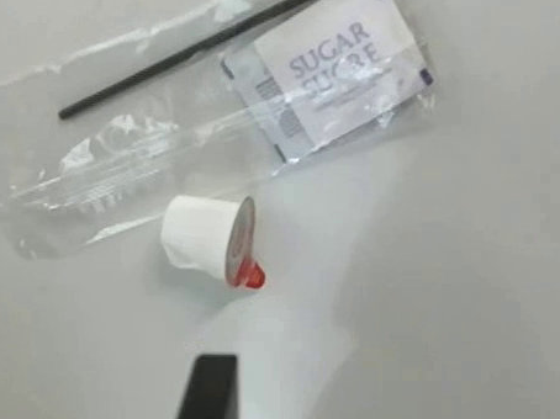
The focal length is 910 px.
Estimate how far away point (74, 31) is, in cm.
32.2
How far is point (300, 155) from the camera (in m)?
0.336
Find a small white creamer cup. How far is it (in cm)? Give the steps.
Position in the image: (200, 234)
Edges: (159, 241), (253, 243)
Apparent size = √((253 - 159)² + (243 - 241)²) = 94 px
Real size ≈ 3.5 cm
Distance = focal length · real size / apparent size = 910 · 3.5 / 94 = 33.9 cm
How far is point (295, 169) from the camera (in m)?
0.341
